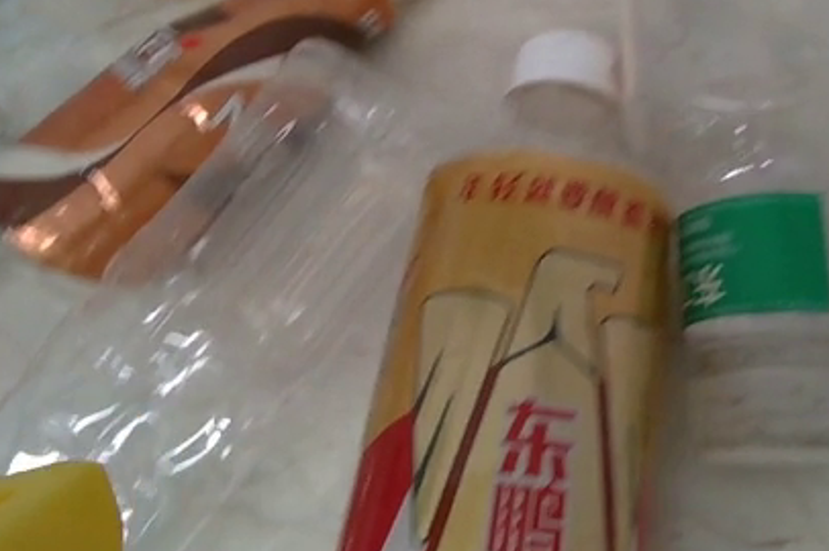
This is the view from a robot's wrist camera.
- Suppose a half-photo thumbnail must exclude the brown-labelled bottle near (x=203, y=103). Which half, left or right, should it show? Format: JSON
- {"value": "right"}
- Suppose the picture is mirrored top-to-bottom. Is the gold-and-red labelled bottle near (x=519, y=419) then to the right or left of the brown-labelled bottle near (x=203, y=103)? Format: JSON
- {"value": "right"}
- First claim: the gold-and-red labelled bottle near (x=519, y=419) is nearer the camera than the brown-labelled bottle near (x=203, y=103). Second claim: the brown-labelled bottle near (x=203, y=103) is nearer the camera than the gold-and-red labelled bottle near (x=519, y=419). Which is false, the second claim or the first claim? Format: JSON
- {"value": "the second claim"}
